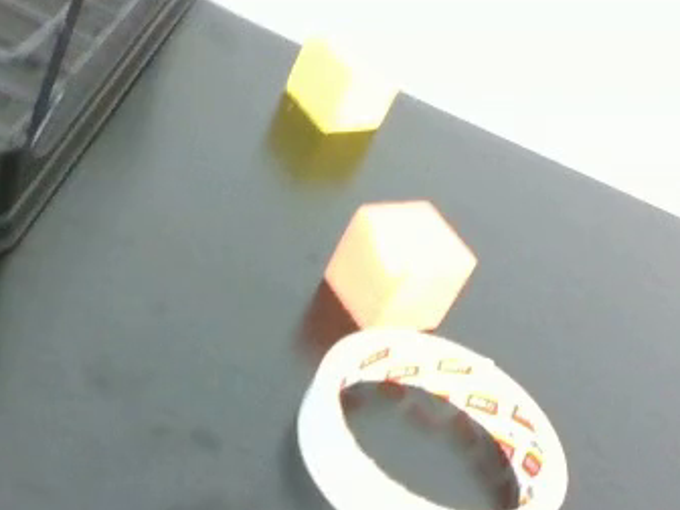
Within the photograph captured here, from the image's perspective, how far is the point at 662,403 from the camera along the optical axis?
1.769 ft

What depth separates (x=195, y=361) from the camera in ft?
1.43

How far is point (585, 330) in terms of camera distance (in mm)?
558

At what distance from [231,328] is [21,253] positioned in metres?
0.08

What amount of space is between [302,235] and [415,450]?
0.12 m

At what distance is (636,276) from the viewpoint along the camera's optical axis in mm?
615

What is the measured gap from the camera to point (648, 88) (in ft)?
2.27

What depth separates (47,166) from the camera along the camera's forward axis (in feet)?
1.51

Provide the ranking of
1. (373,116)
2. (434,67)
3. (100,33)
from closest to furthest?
(100,33) < (373,116) < (434,67)

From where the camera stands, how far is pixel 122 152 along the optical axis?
51.7cm

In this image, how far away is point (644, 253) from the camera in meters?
0.64

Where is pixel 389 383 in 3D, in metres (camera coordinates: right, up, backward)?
(0.019, -0.049, -0.469)

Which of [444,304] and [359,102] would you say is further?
[359,102]

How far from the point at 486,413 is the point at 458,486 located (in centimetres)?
3.9

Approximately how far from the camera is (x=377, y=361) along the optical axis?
45.9 cm

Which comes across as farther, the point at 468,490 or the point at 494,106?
the point at 494,106

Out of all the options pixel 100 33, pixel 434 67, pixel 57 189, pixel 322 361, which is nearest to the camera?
pixel 322 361

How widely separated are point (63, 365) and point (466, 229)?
23.8 centimetres

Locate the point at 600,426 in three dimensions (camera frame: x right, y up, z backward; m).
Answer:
(0.105, -0.070, -0.507)

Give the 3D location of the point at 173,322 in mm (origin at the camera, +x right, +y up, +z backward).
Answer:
(-61, -25, -446)

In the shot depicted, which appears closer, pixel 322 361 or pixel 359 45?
pixel 322 361

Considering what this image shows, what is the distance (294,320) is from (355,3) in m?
0.27

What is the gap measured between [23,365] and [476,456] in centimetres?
17.1
